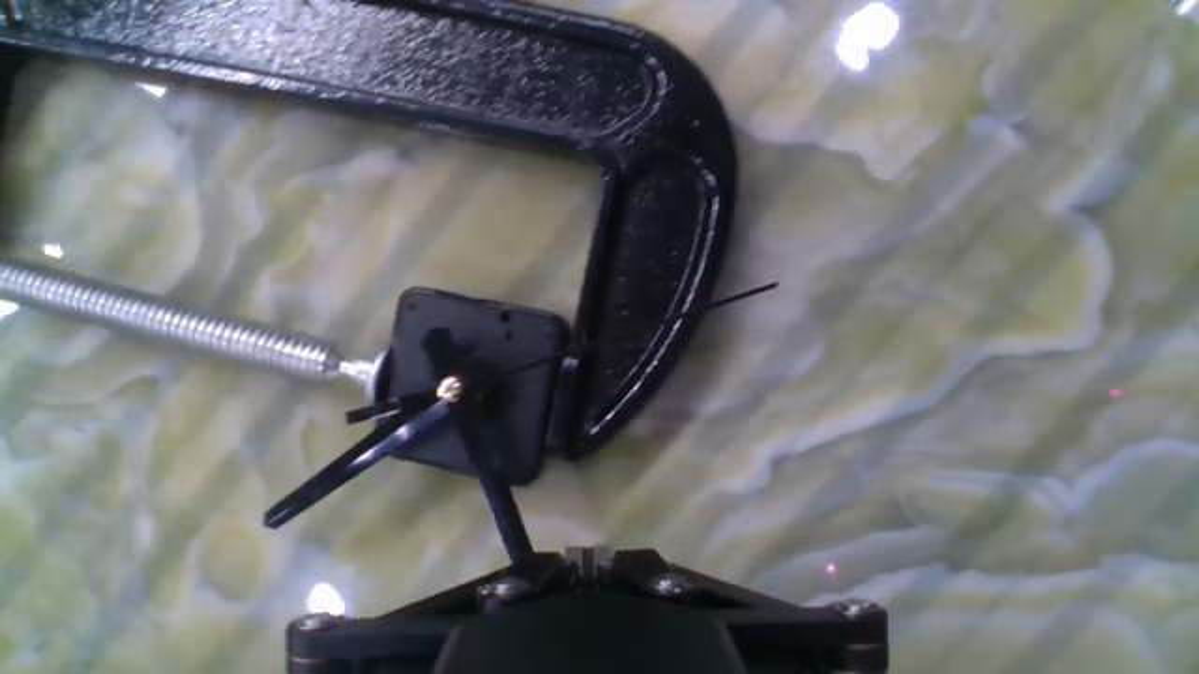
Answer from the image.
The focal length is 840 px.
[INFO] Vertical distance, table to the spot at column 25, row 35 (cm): 2
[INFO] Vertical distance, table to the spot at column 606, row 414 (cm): 2
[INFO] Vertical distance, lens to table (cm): 27
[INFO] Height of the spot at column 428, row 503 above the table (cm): 0
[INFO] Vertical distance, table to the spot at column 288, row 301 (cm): 0
